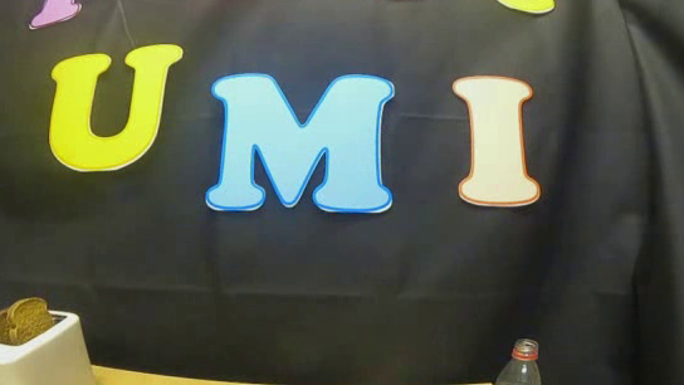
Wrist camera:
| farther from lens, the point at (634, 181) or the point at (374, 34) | the point at (374, 34) |
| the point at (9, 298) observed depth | 68.0 centimetres |
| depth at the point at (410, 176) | 74.4 centimetres |
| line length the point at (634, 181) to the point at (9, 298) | 138.1 centimetres |
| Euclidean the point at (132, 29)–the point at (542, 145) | 92.4 centimetres |
